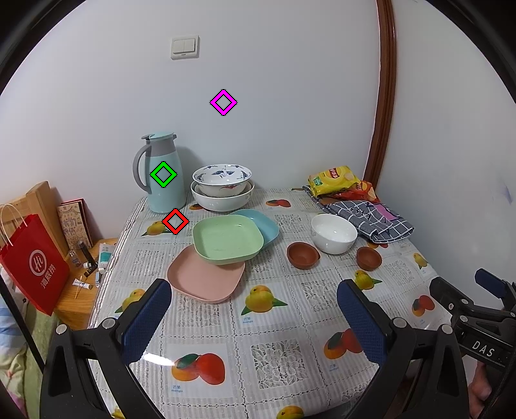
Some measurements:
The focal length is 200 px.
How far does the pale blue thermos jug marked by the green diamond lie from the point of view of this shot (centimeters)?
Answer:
50.1 centimeters
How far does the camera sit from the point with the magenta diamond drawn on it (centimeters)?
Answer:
54.4 centimeters
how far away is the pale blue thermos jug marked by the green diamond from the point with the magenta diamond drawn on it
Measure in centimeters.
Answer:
29.8 centimeters
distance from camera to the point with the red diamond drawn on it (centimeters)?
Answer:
52.5 centimeters
